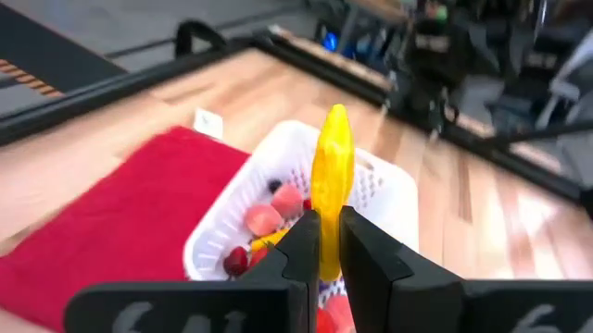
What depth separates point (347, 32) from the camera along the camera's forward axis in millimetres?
2056

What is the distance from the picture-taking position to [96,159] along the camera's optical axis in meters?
0.317

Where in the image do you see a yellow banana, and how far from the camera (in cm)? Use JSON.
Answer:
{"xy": [333, 176], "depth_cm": 10.2}

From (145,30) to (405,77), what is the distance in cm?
263.2

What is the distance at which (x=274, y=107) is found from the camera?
1.688 feet

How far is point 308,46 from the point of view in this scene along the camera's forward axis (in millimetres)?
753

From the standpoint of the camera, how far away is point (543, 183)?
60.8 cm

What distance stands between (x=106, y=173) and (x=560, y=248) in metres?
0.650

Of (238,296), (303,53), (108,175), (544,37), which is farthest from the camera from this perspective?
(303,53)

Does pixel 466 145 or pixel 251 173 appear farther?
pixel 466 145

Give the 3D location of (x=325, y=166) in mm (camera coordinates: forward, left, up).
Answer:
(103, -9, 1)

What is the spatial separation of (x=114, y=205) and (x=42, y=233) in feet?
0.182

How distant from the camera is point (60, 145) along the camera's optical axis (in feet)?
1.033

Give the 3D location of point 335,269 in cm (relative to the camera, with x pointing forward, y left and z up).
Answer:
(10.2, -1.2, -3.4)

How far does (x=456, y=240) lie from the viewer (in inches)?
16.07

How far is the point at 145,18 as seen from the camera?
2743 millimetres

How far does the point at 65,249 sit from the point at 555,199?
2.590 ft

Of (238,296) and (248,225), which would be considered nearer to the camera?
(238,296)
